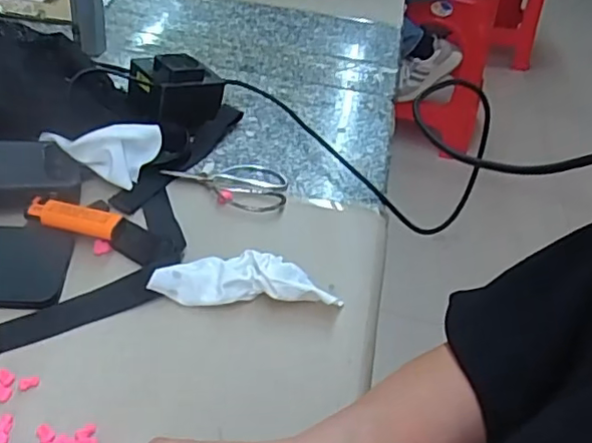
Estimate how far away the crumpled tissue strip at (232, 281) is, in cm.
45.3
